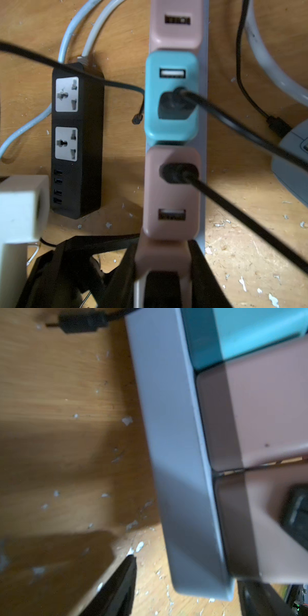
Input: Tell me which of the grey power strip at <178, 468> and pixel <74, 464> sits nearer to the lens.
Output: The grey power strip at <178, 468>
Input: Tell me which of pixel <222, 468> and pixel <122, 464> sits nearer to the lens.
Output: Pixel <222, 468>
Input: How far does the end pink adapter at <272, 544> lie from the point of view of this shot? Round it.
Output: 6 cm
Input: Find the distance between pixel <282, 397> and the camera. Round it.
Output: 6 cm
